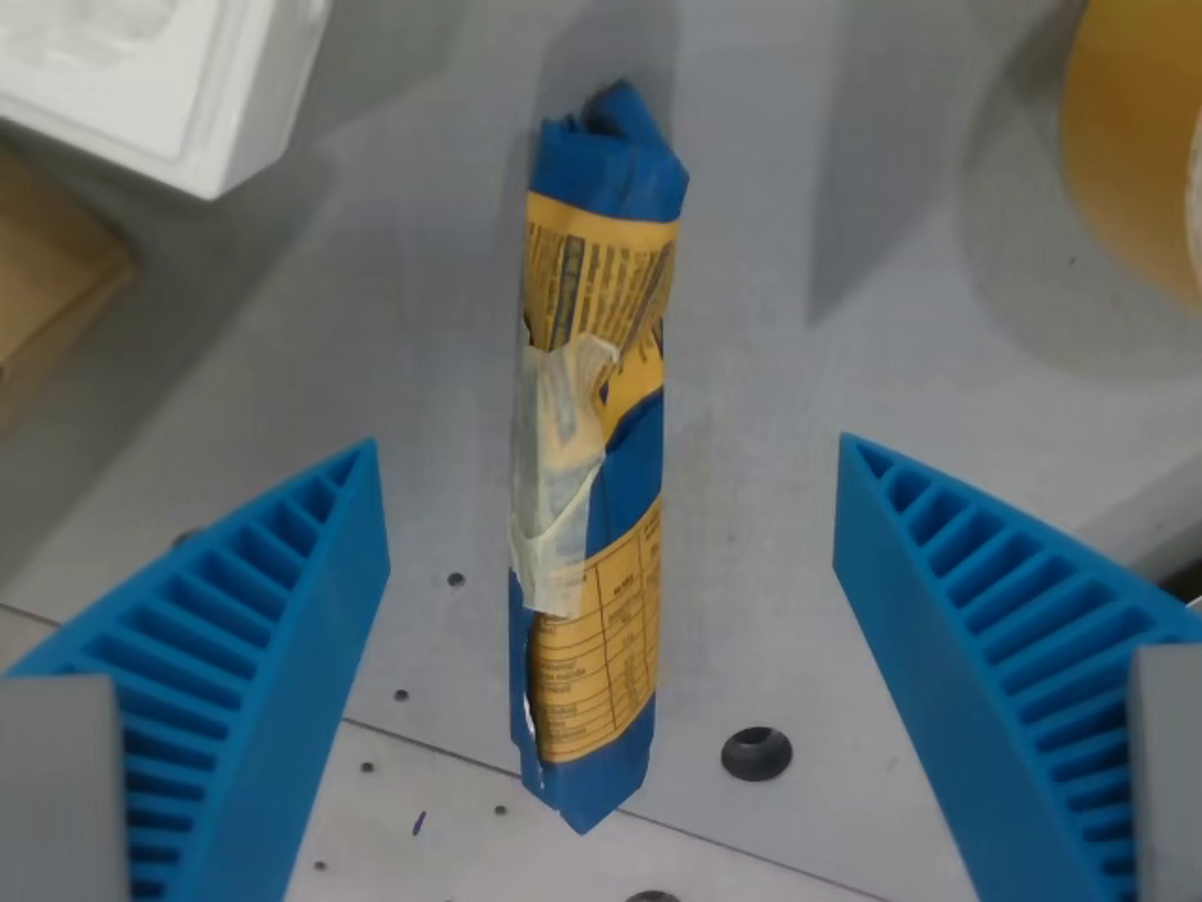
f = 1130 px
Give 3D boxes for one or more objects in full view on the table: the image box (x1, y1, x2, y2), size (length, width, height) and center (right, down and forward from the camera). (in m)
- blue and yellow wrapper: [509, 83, 689, 832]; [0.147, 0.031, 0.038]; [-0.003, 0.006, 0.228] m

